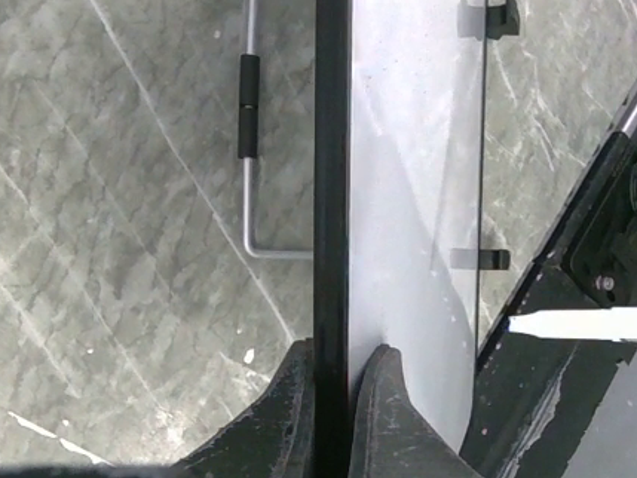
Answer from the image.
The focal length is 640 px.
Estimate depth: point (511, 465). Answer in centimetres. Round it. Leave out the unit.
43
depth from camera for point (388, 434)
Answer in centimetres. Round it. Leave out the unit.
9
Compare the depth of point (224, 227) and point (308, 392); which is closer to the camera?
point (308, 392)
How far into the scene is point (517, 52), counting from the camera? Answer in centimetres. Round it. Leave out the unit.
43
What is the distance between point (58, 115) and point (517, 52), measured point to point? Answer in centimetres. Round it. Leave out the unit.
29
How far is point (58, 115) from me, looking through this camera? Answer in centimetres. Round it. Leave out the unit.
31
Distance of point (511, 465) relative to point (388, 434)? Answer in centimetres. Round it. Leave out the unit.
39
